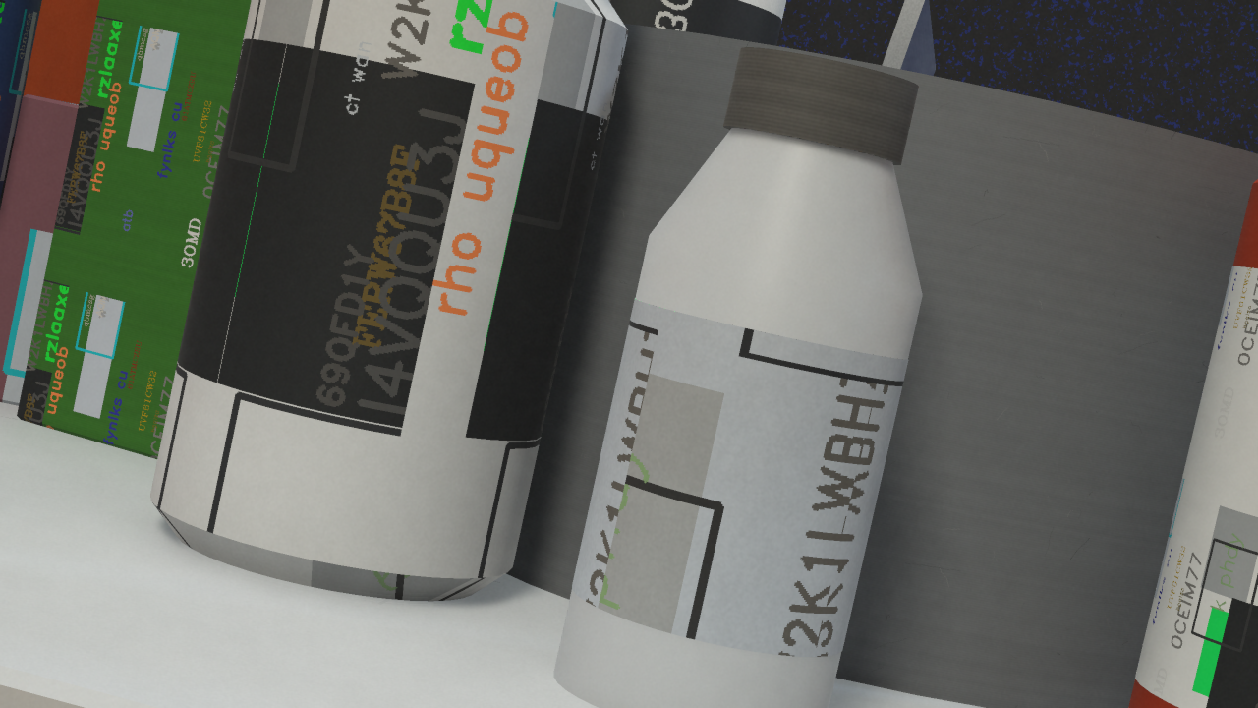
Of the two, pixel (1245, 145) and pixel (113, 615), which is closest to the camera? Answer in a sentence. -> From the camera's viewpoint, the closer of pixel (1245, 145) and pixel (113, 615) is pixel (113, 615).
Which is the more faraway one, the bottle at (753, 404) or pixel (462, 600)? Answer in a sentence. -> In this photo, of the bottle at (753, 404) and pixel (462, 600), the more distant one is pixel (462, 600).
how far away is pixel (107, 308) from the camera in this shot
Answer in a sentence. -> In camera coordinates, pixel (107, 308) has a depth of 48.2 cm.
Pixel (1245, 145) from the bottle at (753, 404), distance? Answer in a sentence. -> Pixel (1245, 145) and the bottle at (753, 404) sit about 313.8 cm from each other.
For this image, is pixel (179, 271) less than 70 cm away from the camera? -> Yep.
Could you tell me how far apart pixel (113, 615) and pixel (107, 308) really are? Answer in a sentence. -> Pixel (113, 615) and pixel (107, 308) are 17.2 cm apart.
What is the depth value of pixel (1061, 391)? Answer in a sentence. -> The distance between the lens and pixel (1061, 391) is 39.4 cm.
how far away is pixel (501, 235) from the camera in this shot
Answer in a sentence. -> By my estimate, pixel (501, 235) is 37.3 cm from the camera.
